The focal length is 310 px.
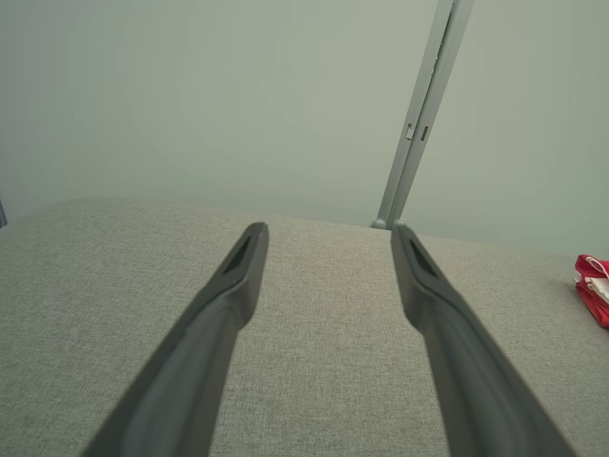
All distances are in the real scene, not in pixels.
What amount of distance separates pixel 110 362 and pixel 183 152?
0.48 m

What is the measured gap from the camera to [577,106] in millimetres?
656

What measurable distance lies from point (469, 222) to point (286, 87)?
57.8 cm

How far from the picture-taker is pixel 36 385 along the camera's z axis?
21.0cm

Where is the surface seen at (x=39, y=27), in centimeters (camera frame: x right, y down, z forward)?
(-42.2, -31.9, 47.4)

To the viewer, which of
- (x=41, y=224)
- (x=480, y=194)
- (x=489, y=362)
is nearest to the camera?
(x=489, y=362)

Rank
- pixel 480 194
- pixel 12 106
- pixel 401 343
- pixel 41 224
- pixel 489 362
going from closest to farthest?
pixel 489 362
pixel 401 343
pixel 41 224
pixel 12 106
pixel 480 194

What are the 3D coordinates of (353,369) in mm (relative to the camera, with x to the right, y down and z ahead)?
(40, 115, 254)

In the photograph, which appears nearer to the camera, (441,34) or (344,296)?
(344,296)

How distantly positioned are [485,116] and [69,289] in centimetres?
79.7

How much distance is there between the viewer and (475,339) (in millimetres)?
69

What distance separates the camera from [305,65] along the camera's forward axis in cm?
57.3

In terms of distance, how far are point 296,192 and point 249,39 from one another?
1.050ft

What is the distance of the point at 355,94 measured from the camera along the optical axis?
2.023ft

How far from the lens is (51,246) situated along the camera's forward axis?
1.077 ft

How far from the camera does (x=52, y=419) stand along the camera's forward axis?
0.640 ft

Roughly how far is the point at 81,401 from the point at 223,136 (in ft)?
1.67

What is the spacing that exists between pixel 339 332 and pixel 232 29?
0.52 metres

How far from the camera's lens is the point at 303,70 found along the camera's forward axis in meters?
0.58

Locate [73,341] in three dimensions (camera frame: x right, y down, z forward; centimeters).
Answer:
(-17.6, 8.7, 24.0)

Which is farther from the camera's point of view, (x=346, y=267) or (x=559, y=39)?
(x=559, y=39)

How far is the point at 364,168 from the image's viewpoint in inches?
27.99

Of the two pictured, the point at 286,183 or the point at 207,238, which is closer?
the point at 207,238
